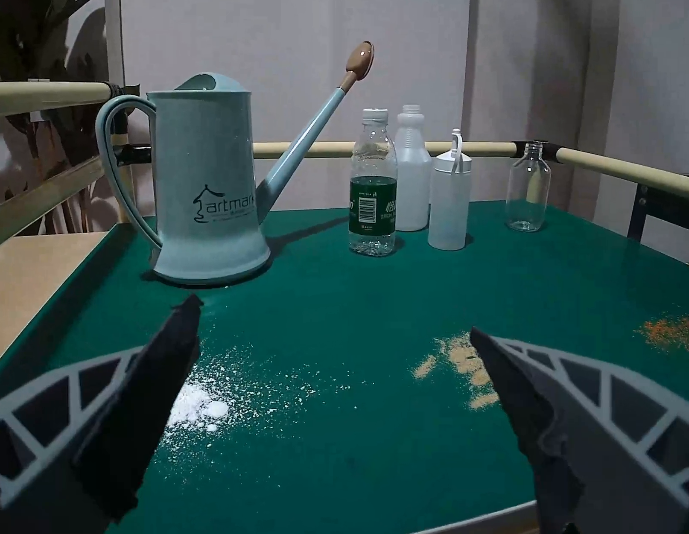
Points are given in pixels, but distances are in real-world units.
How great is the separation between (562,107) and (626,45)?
410 mm

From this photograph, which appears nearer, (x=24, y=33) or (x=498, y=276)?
(x=498, y=276)

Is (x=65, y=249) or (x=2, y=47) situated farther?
(x=2, y=47)

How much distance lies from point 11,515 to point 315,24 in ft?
5.769

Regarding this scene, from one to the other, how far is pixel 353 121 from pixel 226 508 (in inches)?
57.73

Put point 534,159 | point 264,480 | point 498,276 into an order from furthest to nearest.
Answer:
point 534,159 > point 498,276 > point 264,480

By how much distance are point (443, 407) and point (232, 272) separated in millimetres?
268

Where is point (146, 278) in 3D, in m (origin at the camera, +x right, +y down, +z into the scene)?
(-0.227, 0.015, 0.468)

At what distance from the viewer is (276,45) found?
1.508 metres

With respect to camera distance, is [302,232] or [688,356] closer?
[688,356]

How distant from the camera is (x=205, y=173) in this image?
1.369 ft

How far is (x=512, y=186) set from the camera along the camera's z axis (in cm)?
64.0

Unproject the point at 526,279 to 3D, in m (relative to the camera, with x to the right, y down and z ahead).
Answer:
(0.217, 0.017, 0.487)

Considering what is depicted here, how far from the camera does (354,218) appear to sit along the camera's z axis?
0.531 meters

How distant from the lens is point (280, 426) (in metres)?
0.272

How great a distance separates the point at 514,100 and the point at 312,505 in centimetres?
204.5

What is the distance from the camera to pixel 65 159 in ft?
4.001

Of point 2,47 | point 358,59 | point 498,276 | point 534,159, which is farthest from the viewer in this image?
point 2,47

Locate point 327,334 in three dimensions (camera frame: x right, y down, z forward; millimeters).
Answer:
(-15, 61, 375)

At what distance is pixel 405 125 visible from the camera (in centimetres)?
59.4

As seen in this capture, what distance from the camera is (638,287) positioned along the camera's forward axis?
462mm

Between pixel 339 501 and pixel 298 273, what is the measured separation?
30.1cm

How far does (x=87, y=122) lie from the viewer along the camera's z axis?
4.033 feet
